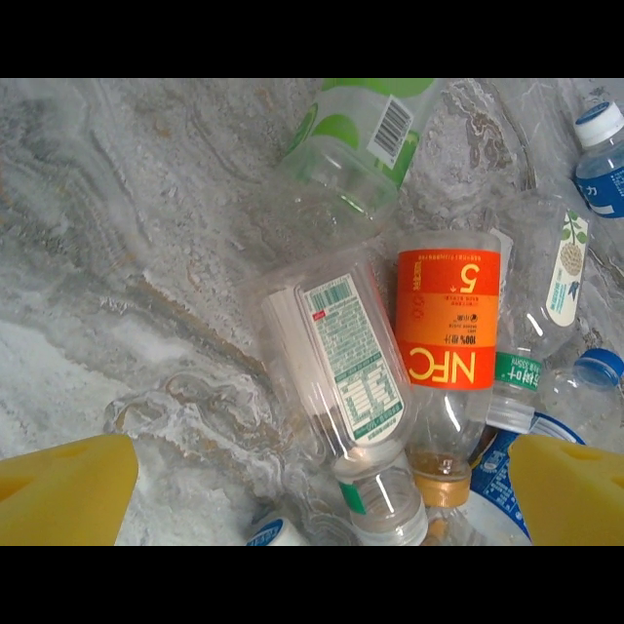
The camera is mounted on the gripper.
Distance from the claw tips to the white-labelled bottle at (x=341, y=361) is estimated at eight centimetres.
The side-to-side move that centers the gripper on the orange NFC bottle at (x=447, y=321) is seven centimetres right.
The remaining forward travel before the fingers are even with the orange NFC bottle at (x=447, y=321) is eleven centimetres.
